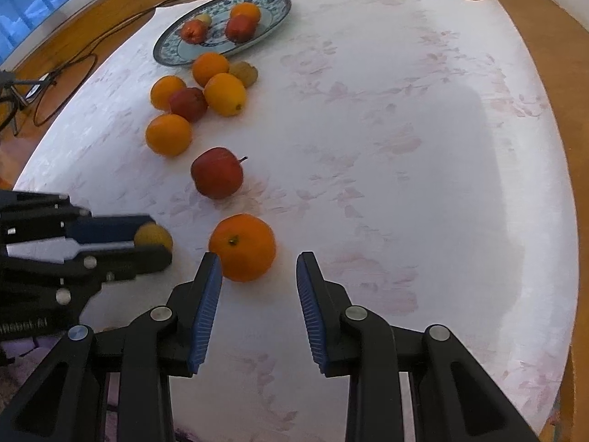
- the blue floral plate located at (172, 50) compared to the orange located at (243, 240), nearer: the orange
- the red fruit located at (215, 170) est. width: 0.031 m
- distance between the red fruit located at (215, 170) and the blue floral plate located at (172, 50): 0.231 m
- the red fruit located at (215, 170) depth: 0.166 m
